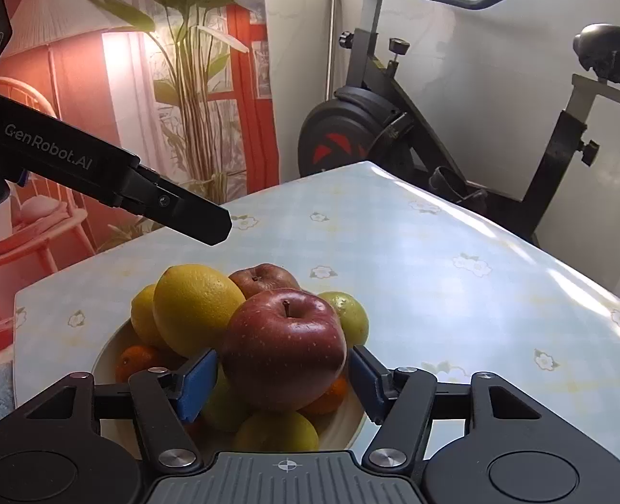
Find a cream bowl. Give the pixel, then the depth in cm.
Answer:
(350,417), 19.9 cm

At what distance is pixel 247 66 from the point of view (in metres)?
0.746

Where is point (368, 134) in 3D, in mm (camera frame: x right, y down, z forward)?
(166, -326, 953)

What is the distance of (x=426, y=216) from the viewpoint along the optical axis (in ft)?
1.470

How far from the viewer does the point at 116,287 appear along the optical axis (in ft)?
1.114

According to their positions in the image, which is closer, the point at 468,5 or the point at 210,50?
the point at 210,50

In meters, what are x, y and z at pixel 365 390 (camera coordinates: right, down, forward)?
(0.018, 0.042, 0.103)

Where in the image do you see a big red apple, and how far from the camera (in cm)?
[284,350], 12.9 cm

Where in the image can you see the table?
(466, 298)

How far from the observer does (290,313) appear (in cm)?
14.9

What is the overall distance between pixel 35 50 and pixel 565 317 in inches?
34.21

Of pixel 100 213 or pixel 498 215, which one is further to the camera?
pixel 498 215

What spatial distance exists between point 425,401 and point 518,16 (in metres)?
1.085

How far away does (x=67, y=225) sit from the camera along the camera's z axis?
0.613 meters

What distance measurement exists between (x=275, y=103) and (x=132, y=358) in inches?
43.91

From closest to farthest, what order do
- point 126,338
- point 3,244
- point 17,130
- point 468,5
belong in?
point 17,130, point 126,338, point 3,244, point 468,5

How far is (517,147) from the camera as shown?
2.950 ft

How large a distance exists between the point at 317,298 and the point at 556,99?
0.993m

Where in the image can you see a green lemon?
(350, 317)

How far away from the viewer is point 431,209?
468 millimetres

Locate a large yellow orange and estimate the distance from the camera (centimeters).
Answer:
(196, 307), 19.6 centimeters

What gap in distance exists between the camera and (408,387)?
0.086m
